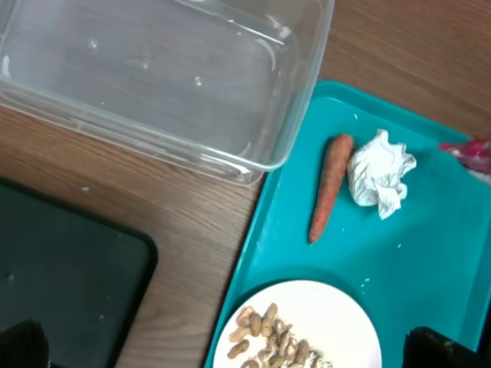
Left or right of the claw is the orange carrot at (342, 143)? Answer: Right!
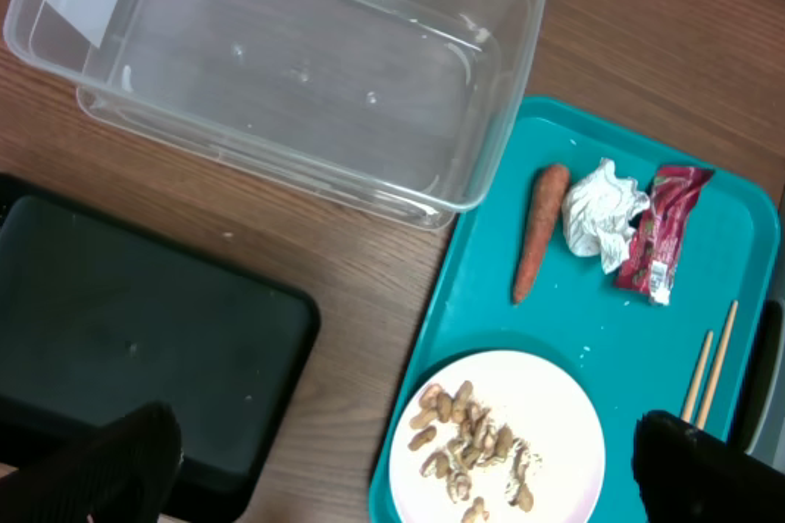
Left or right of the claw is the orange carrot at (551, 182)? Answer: Right!
